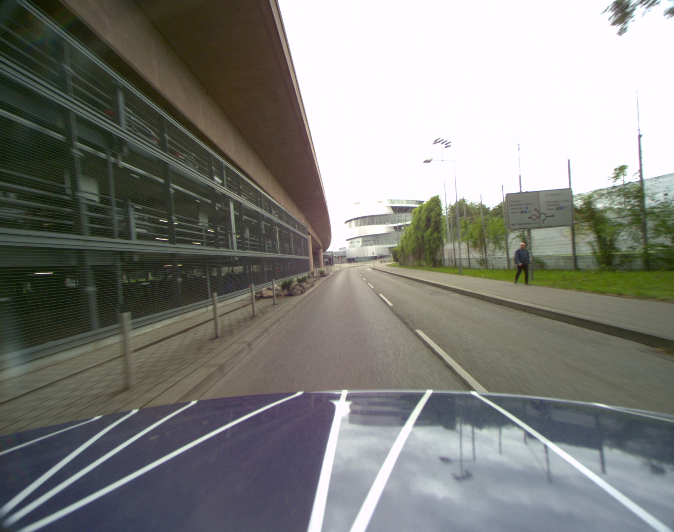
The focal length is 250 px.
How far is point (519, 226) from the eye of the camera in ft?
38.1

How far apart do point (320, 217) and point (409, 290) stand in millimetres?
37500

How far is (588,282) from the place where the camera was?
979cm

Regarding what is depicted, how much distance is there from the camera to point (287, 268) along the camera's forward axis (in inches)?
800

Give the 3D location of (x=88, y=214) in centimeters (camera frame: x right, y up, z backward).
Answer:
(-482, 100, -505)

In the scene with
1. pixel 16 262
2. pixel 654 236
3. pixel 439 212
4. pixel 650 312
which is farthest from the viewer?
pixel 439 212

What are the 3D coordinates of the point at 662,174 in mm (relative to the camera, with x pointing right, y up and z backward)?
(13626, 3801, -10003)

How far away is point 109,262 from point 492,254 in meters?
21.6

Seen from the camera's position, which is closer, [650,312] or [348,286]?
[650,312]

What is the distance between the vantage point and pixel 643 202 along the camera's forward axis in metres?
10.5

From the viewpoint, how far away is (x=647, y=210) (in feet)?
34.2

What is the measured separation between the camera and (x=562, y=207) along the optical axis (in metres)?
11.4

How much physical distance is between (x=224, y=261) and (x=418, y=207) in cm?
2648

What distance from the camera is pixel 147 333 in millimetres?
6211

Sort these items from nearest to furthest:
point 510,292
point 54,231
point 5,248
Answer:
1. point 5,248
2. point 54,231
3. point 510,292

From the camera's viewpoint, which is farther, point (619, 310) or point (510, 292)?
point (510, 292)

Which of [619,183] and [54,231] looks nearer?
[54,231]

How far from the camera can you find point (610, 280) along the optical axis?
919 cm

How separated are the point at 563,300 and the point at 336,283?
14106 mm

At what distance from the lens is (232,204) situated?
11.6m

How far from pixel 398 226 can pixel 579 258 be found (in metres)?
35.4

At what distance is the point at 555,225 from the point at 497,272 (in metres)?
4.87

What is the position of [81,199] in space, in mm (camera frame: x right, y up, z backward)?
(-5128, 1339, -5207)
